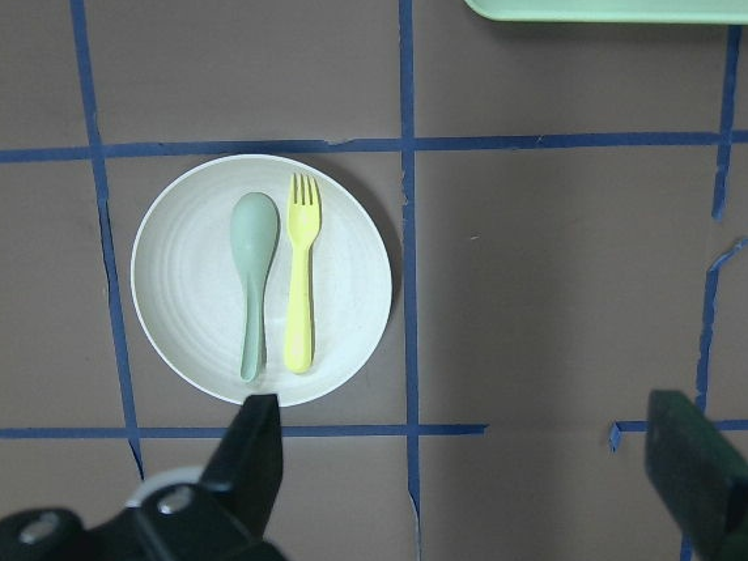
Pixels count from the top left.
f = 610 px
From the jaws, how far left or right is the plate @ 188,300? (in centimeters) left 20.3
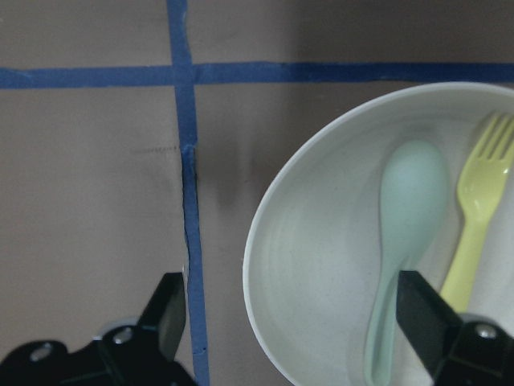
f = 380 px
From the jaws, how far left or right is the plate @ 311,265? (in centimeters) right 1.6
